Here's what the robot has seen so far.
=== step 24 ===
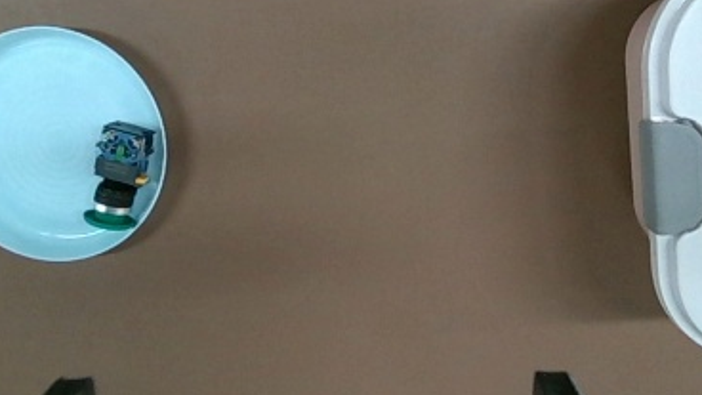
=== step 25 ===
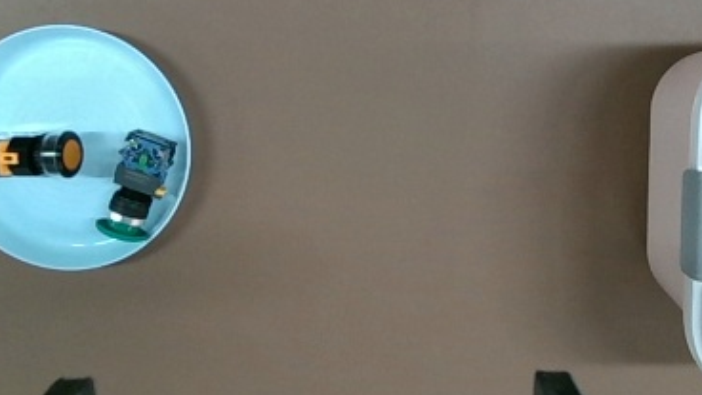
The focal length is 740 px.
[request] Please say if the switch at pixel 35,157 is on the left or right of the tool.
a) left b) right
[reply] a
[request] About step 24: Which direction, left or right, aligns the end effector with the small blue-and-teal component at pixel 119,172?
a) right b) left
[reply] b
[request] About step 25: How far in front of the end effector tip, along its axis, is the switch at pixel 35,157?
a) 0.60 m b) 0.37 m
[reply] b
